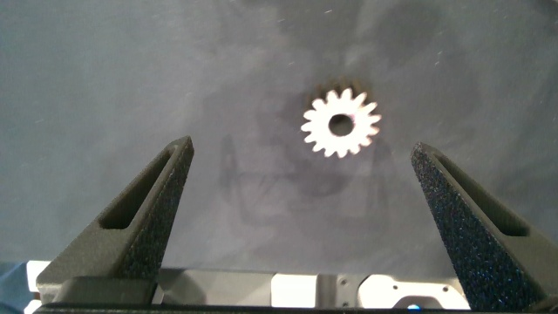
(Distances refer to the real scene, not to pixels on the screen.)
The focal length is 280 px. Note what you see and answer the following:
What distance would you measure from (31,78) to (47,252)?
19.8cm

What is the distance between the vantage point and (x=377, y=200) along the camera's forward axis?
21.5cm

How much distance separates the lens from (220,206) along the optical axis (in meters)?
0.23

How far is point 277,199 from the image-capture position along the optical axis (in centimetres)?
22.2

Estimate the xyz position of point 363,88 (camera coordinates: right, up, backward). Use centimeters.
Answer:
(5.0, 4.0, -16.7)

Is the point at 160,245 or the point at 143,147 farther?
the point at 143,147

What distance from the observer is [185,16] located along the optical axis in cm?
15.1

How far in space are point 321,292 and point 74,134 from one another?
0.32 metres

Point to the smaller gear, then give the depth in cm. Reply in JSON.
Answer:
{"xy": [341, 124], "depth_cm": 16.2}

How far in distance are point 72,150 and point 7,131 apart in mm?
46

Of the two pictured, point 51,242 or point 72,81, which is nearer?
point 72,81

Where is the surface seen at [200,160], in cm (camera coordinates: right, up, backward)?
(-5.7, -0.3, -20.5)

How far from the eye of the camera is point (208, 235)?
25.3 cm

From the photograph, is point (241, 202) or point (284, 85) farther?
point (241, 202)

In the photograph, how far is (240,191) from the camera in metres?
0.22

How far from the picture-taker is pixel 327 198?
0.714 ft

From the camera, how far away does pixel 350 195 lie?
0.704 ft

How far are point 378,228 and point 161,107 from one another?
0.622ft
